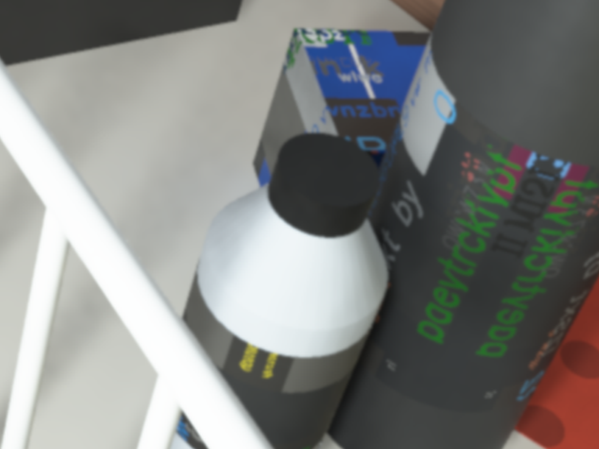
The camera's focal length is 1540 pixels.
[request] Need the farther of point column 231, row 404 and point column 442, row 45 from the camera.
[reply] point column 442, row 45
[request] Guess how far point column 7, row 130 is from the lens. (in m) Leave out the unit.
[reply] 0.306
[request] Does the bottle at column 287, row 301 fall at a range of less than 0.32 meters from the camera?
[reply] No
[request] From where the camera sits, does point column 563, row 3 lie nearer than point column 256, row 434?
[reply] No
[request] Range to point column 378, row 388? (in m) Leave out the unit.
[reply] 0.500
